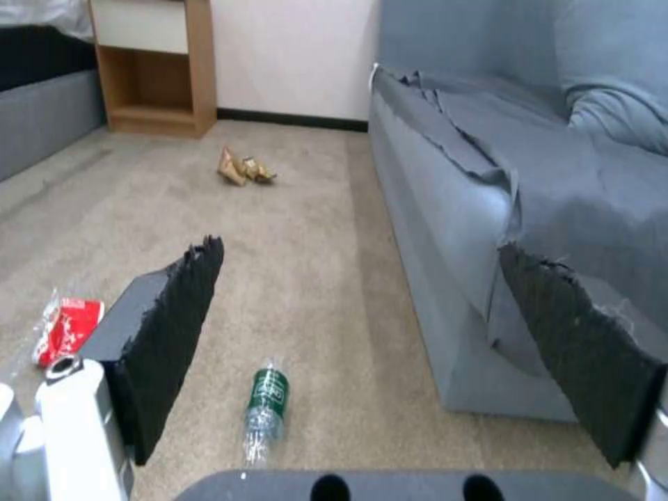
From the viewpoint of this shot, is point (257,75) under 400 cm away? Answer yes or no.
yes

What margin of depth does point (382,161) have over point (639,105), in centimetres? Round it.
59 cm more distance.

Order point (229,241) and point (75,324) by distance to the camera: which is closest?
Point (75,324) is closer to the camera.

If I'm looking through this camera, how far away is point (267,337), in centimetres? Round it.
68 cm, roughly.

